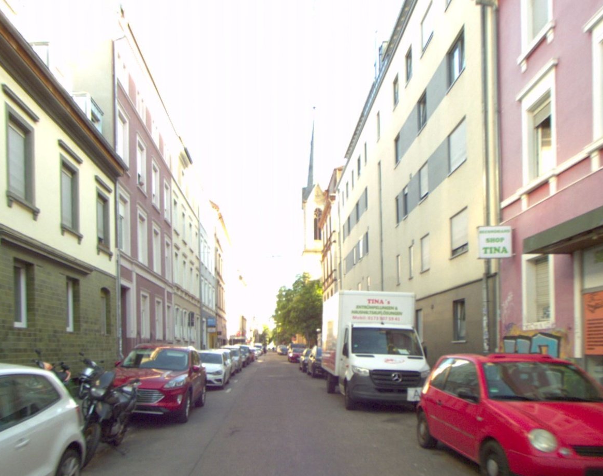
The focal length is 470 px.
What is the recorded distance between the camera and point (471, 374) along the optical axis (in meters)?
5.68

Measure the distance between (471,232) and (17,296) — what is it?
42.3ft

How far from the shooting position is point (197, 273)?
3622 cm

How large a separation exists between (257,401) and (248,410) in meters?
1.95

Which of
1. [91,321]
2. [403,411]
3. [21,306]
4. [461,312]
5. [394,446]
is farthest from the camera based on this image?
[461,312]

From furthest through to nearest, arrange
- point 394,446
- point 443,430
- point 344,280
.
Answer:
point 344,280 > point 394,446 > point 443,430

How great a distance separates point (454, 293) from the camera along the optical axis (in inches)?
638

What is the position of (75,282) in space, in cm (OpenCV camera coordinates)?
(-670, 129, 1355)

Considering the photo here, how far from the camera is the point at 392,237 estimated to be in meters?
25.0

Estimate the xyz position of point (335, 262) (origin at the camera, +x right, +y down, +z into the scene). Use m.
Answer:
(3.07, 2.50, 45.87)

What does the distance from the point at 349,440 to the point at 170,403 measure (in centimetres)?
360

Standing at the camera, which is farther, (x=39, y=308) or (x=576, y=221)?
(x=39, y=308)

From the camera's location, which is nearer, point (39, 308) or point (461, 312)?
point (39, 308)

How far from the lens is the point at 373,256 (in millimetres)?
29472

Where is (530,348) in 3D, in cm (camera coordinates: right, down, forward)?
(539, 264, 1129)

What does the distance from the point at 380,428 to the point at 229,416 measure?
3.82m

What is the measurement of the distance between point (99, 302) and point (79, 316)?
5.23ft

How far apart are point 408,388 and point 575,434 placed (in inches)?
240

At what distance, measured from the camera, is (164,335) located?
78.5ft

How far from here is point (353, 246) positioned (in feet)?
120

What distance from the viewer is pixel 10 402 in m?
3.70

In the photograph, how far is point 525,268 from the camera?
11898mm

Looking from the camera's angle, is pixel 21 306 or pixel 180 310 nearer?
pixel 21 306
